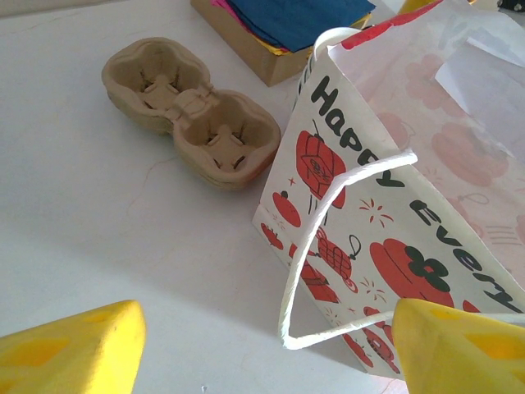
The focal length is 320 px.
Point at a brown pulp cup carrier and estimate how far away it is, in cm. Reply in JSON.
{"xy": [226, 137], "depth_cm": 39.4}
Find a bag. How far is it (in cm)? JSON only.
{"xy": [423, 230], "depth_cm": 15.9}
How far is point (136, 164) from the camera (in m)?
0.389
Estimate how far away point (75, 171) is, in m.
0.371
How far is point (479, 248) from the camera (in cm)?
13.0
